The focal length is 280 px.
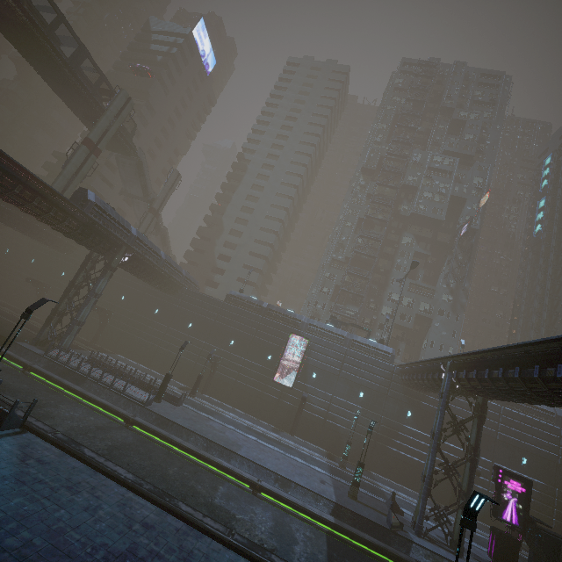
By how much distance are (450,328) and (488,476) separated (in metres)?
23.8

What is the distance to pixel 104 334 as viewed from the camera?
40375 millimetres

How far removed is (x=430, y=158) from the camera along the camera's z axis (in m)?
57.3

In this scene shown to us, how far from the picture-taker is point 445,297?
5081cm

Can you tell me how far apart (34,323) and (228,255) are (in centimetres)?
3222

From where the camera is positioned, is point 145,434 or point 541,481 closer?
point 145,434

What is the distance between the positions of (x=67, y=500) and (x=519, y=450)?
134ft

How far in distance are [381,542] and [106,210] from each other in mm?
31801

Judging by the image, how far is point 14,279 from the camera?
147 feet

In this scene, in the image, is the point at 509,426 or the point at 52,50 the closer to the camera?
the point at 52,50

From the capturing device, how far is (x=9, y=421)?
39.7 ft

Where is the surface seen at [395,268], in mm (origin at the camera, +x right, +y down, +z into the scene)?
(21869, -2430, 53625)

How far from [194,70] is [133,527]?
80.4m

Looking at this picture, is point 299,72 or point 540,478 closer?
point 540,478

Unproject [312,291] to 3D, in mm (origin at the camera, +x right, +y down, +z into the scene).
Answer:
(6313, 2223, 56906)

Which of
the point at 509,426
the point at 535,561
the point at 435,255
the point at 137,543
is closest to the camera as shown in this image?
the point at 137,543

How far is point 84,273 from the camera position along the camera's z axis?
95.3ft

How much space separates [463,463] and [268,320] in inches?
970

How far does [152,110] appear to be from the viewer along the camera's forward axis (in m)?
57.9

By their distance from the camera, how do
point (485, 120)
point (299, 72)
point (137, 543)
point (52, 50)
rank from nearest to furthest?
point (137, 543) → point (52, 50) → point (485, 120) → point (299, 72)

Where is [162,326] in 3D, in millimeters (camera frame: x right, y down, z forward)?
(-16642, 6372, 39594)

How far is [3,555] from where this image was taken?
7055 millimetres

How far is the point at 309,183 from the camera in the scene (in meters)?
71.1
